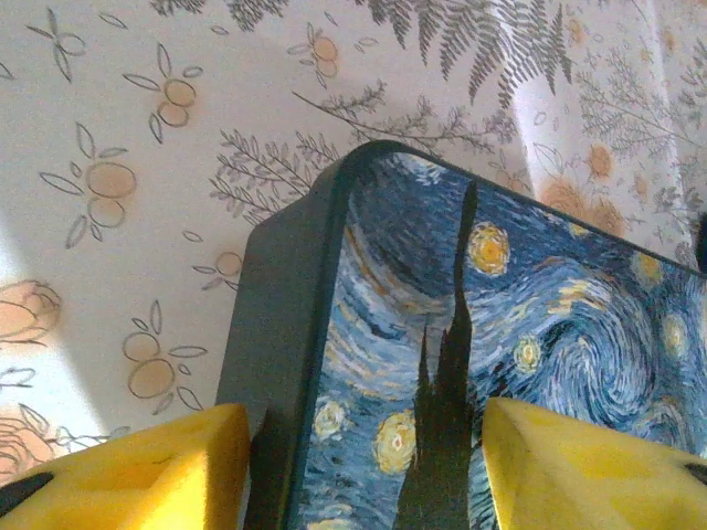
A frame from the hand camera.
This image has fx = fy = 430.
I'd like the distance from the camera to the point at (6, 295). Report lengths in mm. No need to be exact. ~115 mm.
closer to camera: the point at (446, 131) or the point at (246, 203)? The point at (246, 203).
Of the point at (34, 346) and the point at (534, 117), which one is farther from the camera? The point at (534, 117).
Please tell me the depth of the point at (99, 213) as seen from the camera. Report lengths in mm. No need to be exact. ~127 mm.
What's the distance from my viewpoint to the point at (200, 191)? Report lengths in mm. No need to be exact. ~142 mm.
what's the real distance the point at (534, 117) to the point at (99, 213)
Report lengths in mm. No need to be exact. ~212 mm.
